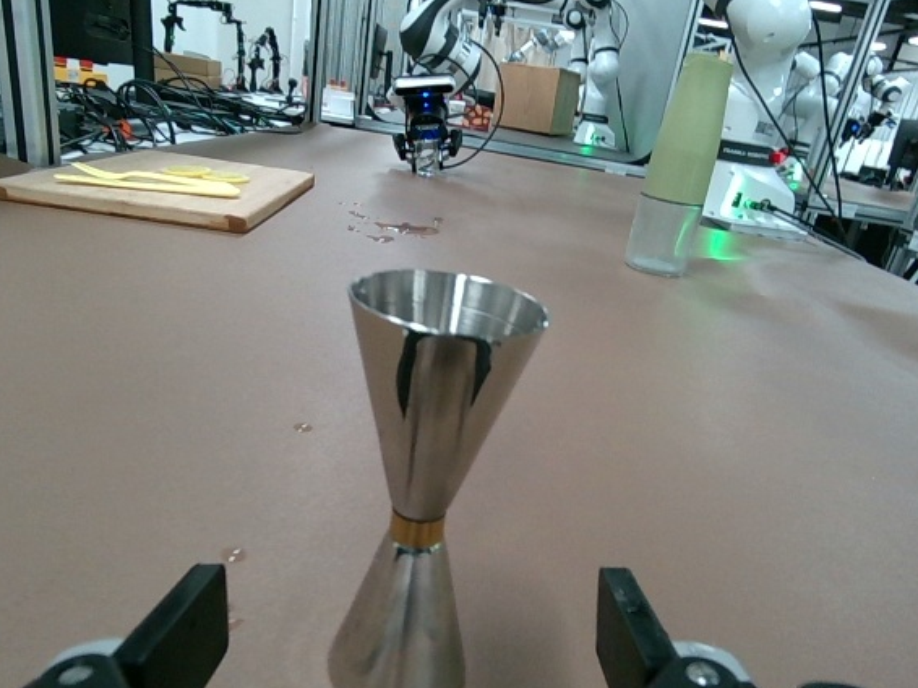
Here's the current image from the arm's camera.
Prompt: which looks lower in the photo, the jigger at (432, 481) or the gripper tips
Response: the gripper tips

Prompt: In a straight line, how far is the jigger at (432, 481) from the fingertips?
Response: approx. 2.9 cm

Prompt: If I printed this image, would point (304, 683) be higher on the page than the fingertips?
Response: no

